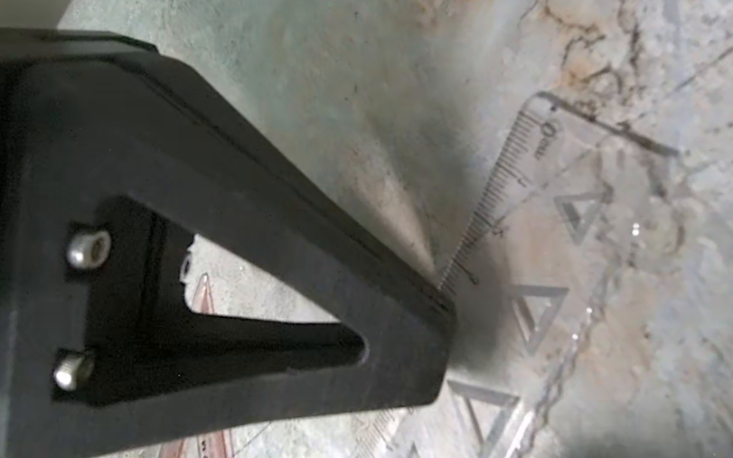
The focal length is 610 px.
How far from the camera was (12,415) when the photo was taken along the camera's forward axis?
0.104 meters

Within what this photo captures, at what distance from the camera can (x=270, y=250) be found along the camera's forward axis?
0.335ft

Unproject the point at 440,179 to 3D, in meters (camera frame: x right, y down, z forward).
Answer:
(0.016, -0.010, 0.126)

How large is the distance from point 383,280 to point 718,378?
0.171 feet

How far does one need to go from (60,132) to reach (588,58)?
8.6 cm

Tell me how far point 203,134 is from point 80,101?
0.061 feet

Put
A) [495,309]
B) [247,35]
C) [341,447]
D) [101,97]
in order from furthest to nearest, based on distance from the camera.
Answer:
[247,35], [341,447], [495,309], [101,97]

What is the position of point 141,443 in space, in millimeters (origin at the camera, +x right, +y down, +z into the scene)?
(-40, 36, 111)

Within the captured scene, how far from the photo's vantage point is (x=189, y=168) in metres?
0.096

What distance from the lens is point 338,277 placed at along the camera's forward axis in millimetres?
105

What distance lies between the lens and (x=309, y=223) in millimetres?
103

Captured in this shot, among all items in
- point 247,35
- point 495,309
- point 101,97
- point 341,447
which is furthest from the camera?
point 247,35

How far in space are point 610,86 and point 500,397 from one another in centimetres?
5.5

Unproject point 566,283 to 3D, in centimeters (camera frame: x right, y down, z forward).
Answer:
(3.4, 0.8, 10.4)

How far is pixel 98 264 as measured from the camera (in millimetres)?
100

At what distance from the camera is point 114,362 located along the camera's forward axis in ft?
0.374

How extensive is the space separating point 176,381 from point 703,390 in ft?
0.281

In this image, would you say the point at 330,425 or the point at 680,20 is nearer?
the point at 680,20

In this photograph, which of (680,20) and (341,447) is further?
(341,447)

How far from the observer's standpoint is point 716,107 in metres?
0.089

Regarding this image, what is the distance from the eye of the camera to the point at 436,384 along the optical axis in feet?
0.376

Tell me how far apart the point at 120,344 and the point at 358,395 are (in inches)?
1.80

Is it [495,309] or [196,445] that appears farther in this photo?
[196,445]
